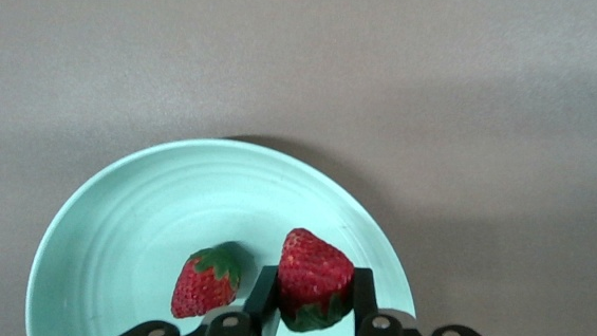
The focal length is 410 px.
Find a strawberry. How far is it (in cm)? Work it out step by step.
Location: (315, 274)
Edges: (315, 236), (315, 329)
Size in pixels = 329 - 236 = 93 px
True size ≈ 3.2 cm
Depth = focal length * true size / size in pixels = 410 * 3.2 / 93 = 14.1 cm
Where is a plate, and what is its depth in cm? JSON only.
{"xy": [116, 246], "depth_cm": 22.2}
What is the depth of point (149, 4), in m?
0.211
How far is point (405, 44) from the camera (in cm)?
20.5
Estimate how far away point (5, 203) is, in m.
0.230
